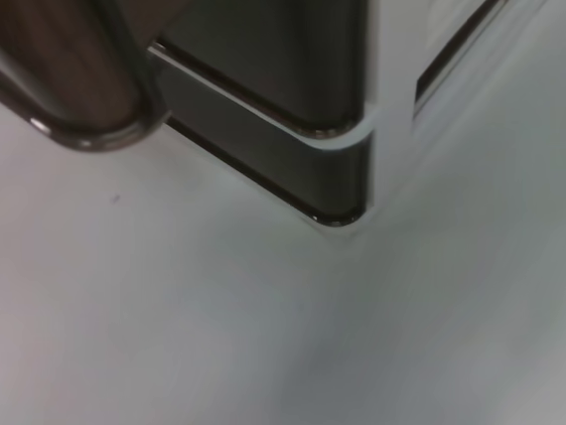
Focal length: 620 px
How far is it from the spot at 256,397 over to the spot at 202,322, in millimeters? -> 47 mm
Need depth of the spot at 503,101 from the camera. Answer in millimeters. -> 349 mm
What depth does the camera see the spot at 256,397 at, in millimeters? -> 315 mm
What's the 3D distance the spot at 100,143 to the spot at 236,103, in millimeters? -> 133 mm
